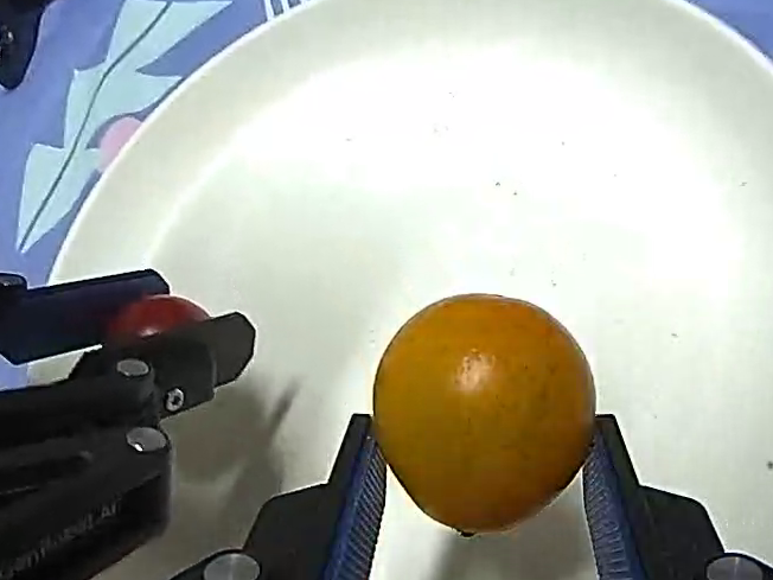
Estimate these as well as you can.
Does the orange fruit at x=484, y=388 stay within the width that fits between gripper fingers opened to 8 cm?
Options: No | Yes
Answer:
Yes
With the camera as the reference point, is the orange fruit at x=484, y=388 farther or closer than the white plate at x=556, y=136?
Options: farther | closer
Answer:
closer
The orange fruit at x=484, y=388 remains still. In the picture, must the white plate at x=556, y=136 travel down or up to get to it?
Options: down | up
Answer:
down
